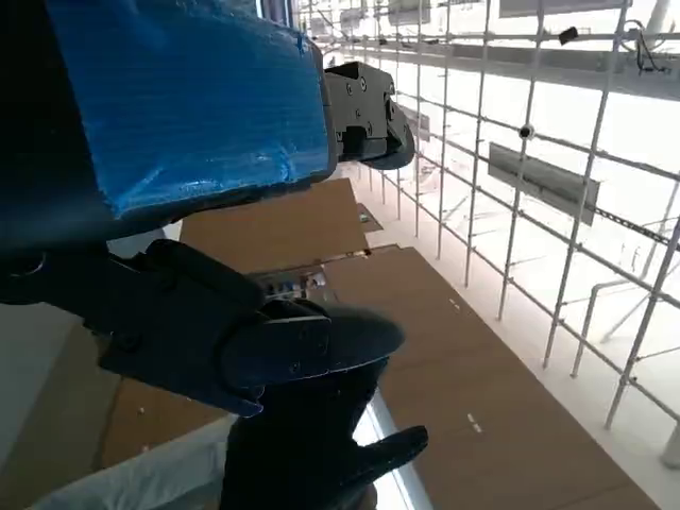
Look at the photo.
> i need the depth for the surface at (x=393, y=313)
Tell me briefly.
Approximately 2.73 m.
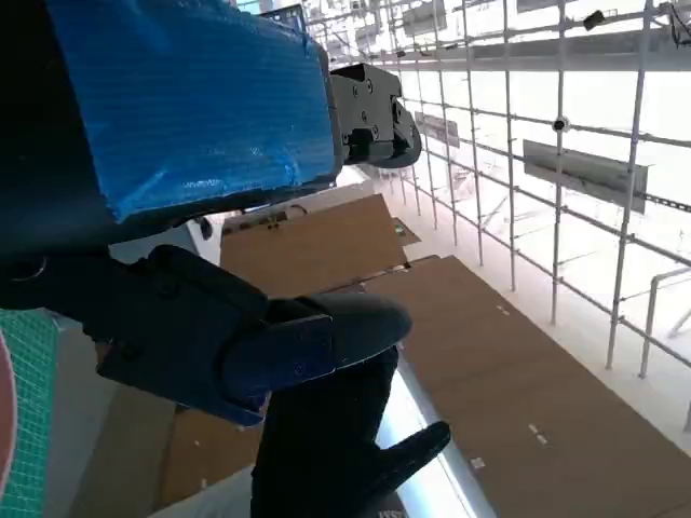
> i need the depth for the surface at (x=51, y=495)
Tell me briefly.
Approximately 1.48 m.
